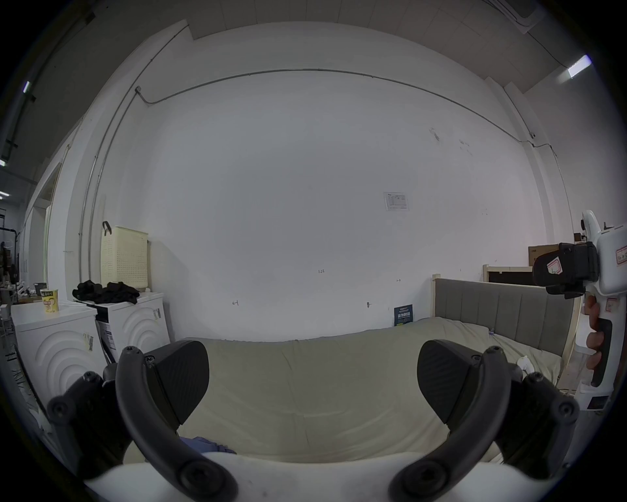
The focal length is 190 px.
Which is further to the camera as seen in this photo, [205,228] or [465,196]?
[465,196]

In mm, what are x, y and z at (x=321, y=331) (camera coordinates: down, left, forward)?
(582, -59, 1281)

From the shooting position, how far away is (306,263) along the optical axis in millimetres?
1310

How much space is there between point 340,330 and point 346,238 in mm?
690

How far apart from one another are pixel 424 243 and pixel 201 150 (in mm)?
2111

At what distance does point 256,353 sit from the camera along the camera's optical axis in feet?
3.17

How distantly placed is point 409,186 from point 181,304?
7.058 ft

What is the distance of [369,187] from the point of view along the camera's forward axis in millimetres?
1389

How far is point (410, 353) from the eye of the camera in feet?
2.60

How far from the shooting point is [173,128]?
1.29 meters

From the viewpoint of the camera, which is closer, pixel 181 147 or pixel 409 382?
pixel 409 382

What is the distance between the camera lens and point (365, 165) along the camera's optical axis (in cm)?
140.1

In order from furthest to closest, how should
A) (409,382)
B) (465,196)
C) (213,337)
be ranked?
(465,196)
(213,337)
(409,382)

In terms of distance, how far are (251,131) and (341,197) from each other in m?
0.98

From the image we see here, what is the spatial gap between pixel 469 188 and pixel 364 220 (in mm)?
1422

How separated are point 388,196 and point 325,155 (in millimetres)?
608

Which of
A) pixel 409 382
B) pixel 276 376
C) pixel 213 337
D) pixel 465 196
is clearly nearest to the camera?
pixel 409 382

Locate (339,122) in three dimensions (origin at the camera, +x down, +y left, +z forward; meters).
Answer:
(-1.173, -0.237, 1.416)

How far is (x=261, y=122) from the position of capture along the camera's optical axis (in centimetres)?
135.8

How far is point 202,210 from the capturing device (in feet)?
4.18

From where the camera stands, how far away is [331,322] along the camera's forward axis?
4.240ft

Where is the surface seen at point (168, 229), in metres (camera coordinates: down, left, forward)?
(-0.186, 1.209, 1.240)

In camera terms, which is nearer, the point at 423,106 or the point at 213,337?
the point at 213,337
